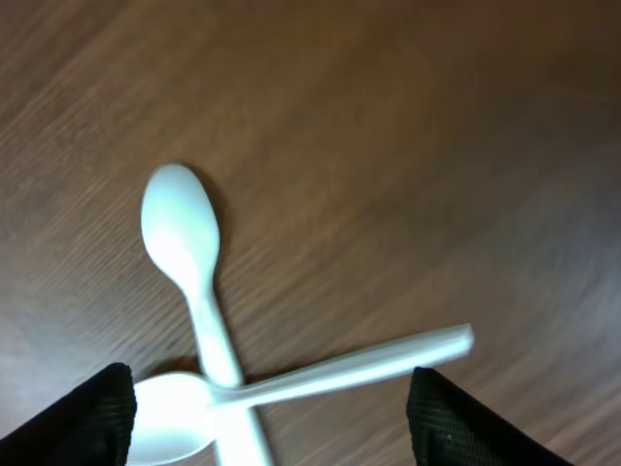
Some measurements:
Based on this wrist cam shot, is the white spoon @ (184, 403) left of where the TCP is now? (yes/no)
Yes.
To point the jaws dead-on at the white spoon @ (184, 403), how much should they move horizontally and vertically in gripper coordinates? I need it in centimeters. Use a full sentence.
The alignment correction needed for the white spoon @ (184, 403) in the tool frame is 3.9 cm left and 7.6 cm down.
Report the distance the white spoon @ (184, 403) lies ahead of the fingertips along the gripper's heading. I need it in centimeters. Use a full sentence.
The along-axis distance from the fingertips to the white spoon @ (184, 403) works out to 6.6 cm.
